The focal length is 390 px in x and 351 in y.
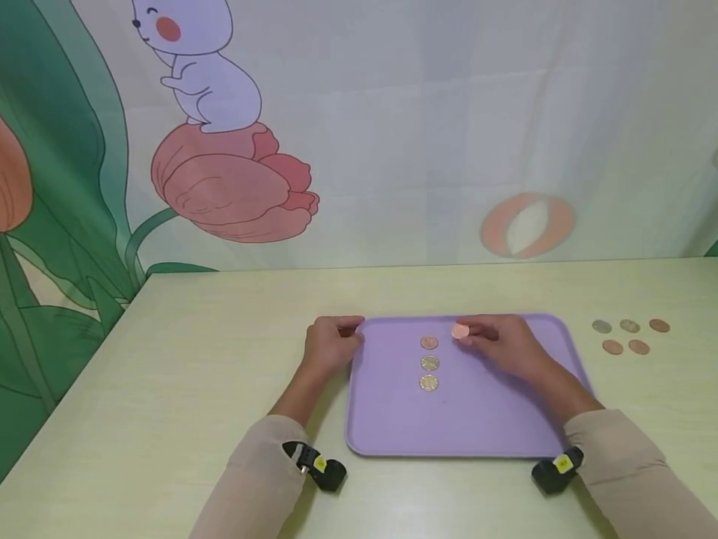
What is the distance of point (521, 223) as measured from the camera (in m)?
0.595

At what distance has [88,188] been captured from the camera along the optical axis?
60.5 centimetres

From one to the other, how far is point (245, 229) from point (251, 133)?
0.624ft

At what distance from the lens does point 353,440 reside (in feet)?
1.525

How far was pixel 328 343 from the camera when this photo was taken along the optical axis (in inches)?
19.26

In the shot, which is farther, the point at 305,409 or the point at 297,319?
the point at 297,319

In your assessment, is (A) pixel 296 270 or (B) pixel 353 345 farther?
(A) pixel 296 270

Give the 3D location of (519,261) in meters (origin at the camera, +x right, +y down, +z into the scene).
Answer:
(0.276, -0.016, 0.651)

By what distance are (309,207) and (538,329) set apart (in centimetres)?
39.3

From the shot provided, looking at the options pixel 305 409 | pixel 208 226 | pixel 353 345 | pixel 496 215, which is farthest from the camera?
pixel 208 226

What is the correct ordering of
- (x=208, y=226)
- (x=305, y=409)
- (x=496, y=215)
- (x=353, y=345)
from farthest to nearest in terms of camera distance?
(x=208, y=226), (x=496, y=215), (x=353, y=345), (x=305, y=409)

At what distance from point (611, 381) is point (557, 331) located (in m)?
0.095

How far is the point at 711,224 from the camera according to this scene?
1.869ft

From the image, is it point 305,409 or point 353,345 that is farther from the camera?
point 353,345

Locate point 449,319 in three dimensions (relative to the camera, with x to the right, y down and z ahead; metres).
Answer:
(0.139, 0.085, 0.587)

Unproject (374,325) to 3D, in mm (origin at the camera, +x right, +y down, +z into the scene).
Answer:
(24, 94, 583)

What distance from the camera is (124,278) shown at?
2.348 feet

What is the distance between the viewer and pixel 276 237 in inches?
25.95

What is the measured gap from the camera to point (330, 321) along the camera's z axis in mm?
524

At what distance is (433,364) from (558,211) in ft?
1.050

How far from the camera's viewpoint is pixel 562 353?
50.5 centimetres

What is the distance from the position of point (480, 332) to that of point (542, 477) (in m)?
0.193

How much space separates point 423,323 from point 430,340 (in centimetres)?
3.7
